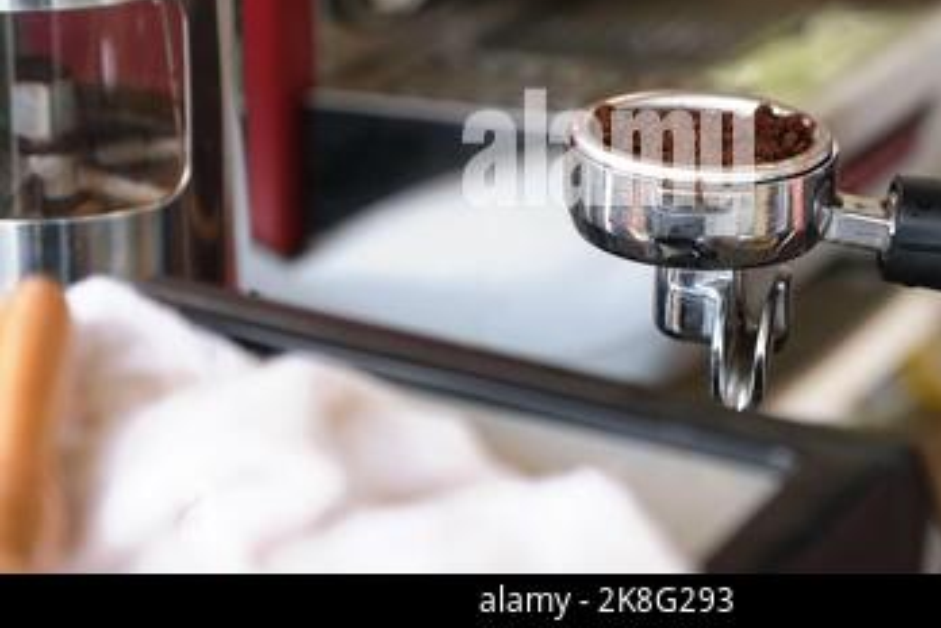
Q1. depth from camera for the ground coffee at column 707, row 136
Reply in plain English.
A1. The ground coffee at column 707, row 136 sits 80.7 cm from the camera.

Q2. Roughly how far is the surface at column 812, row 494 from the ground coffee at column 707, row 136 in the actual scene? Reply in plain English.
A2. A straight line from the surface at column 812, row 494 to the ground coffee at column 707, row 136 would be 40.3 cm long.

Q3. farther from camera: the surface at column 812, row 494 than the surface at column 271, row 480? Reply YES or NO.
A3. YES

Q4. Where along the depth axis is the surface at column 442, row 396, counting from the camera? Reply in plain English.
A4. The camera is separated from the surface at column 442, row 396 by 117.7 cm.

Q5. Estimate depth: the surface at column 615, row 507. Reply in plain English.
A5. From the lens, the surface at column 615, row 507 is about 108.1 cm away.

